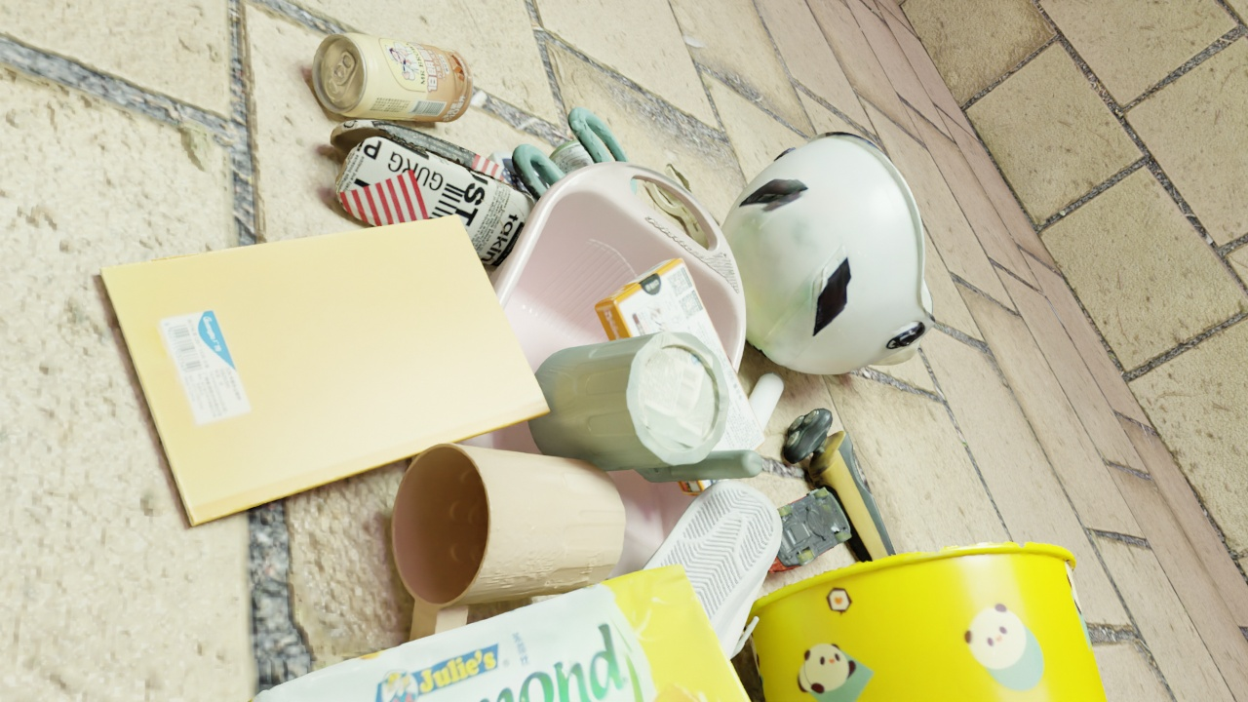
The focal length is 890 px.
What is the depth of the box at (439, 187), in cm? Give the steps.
Edges: (331, 142), (532, 209)
Actual size ~ 15.5 cm
Size in the image = sqrt((532 - 331)**2 + (209 - 142)**2) = 212 px
Depth = focal length * actual size / size in the image = 890 * 15.5 / 212 = 65.1 cm
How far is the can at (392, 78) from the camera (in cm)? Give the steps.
Edges: (311, 71), (472, 86)
Actual size ~ 12.3 cm
Size in the image = sqrt((472 - 311)**2 + (86 - 71)**2) = 162 px
Depth = focal length * actual size / size in the image = 890 * 12.3 / 162 = 67.6 cm
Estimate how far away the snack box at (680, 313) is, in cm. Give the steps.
Edges: (659, 263), (725, 478)
Actual size ~ 15.8 cm
Size in the image = sqrt((725 - 659)**2 + (478 - 263)**2) = 225 px
Depth = focal length * actual size / size in the image = 890 * 15.8 / 225 = 62.5 cm
